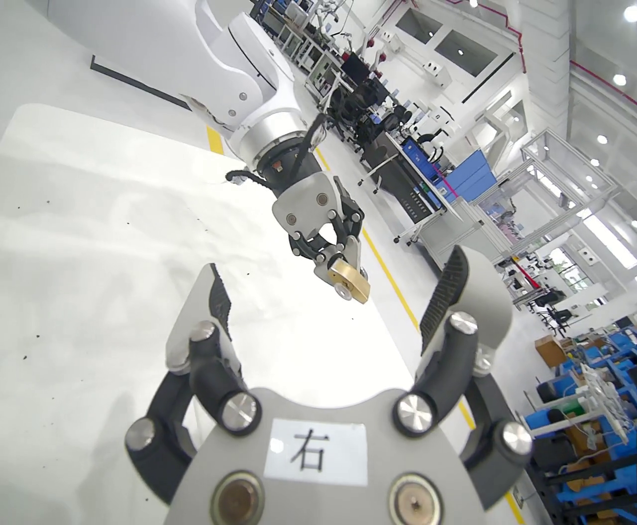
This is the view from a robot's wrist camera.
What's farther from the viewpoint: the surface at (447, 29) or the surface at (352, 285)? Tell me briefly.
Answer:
the surface at (447, 29)
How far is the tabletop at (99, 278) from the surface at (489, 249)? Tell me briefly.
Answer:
Roughly 3158 millimetres.
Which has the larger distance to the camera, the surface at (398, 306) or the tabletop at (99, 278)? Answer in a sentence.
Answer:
The surface at (398, 306) is farther.
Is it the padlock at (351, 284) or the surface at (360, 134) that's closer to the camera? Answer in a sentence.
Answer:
Pretty sure it's the padlock at (351, 284).
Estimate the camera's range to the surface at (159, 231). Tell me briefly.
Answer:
Looks like 336 millimetres.
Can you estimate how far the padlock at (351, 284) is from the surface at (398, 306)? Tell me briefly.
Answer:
1976 millimetres
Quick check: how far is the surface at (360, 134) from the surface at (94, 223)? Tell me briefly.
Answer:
Roughly 4934 millimetres in a straight line.
